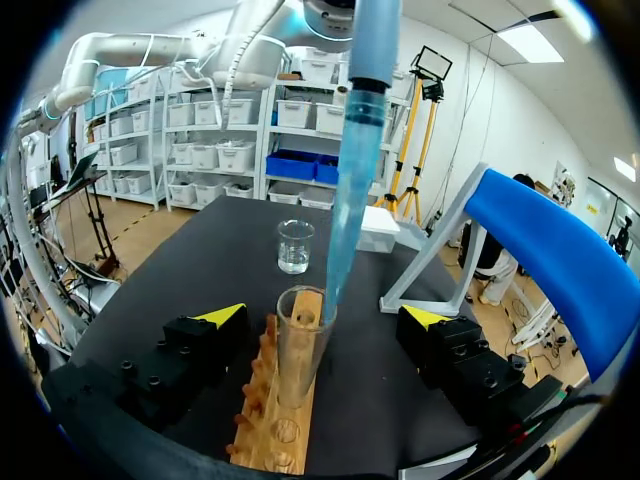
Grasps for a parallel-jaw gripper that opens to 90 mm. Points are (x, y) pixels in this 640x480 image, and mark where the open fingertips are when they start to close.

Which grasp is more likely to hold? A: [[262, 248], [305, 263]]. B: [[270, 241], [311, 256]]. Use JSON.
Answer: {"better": "B", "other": "slips"}

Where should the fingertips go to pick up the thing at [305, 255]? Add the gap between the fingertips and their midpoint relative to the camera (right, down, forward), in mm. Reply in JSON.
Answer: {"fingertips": [[271, 241], [317, 245]], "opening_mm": 84, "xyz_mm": [-54, 18, 380]}

